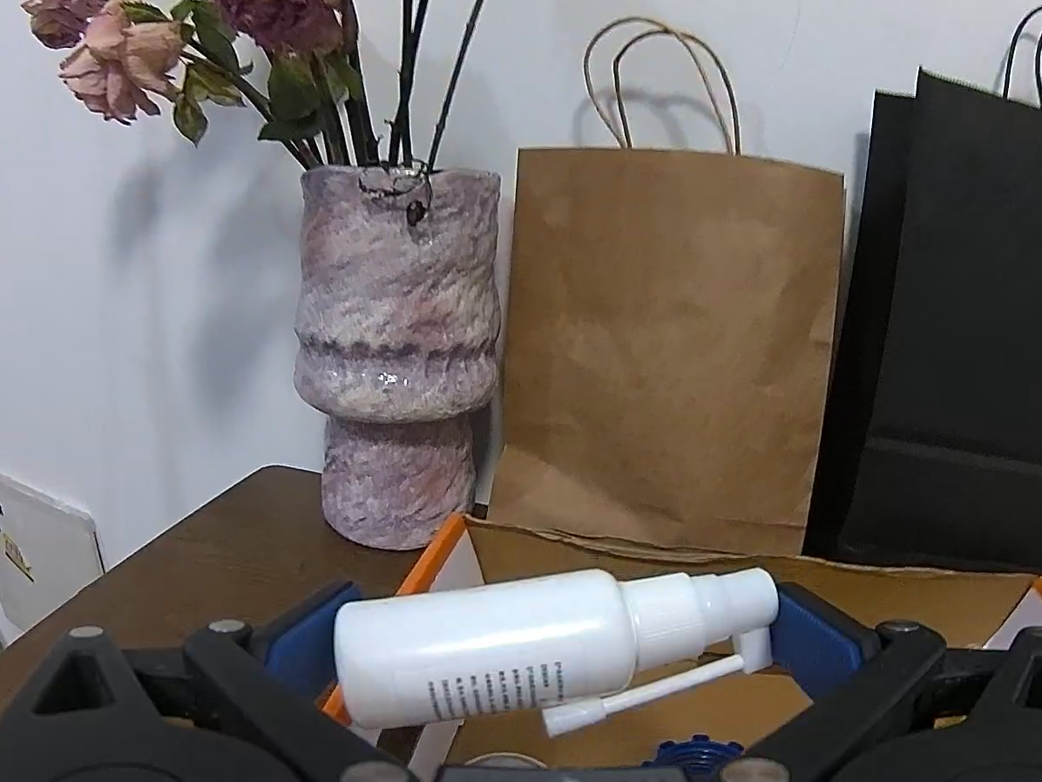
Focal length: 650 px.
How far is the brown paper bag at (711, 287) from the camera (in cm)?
40.4
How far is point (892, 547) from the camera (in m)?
0.331
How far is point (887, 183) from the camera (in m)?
0.317
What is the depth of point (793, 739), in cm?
6.6
